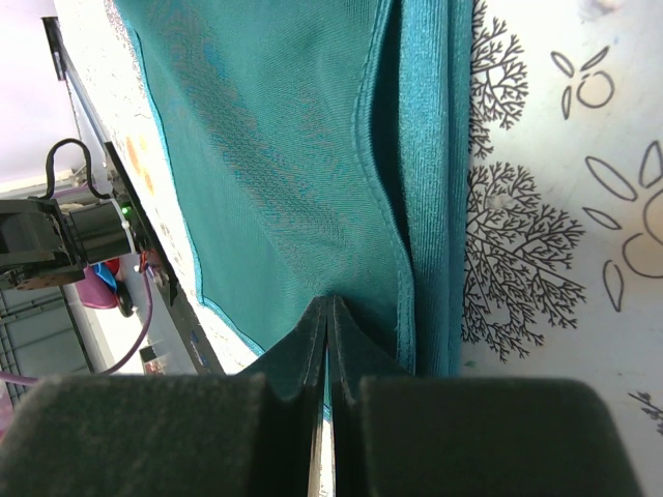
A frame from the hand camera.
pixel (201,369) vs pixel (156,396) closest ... pixel (156,396)
